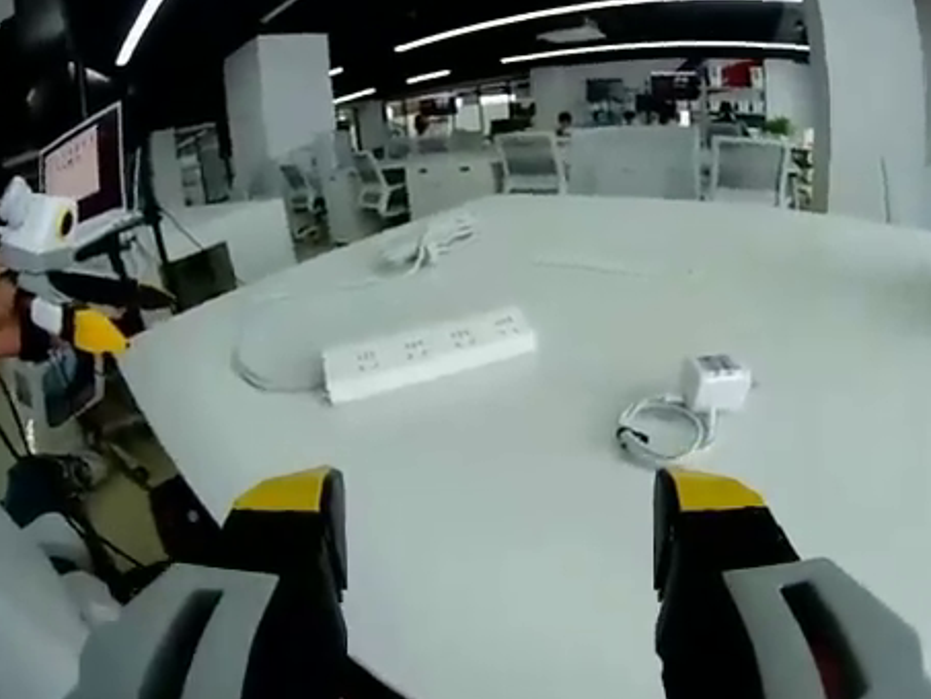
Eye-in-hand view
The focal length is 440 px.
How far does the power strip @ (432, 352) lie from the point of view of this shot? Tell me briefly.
389 mm from the camera.
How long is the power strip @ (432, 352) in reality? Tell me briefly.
196 mm end to end.
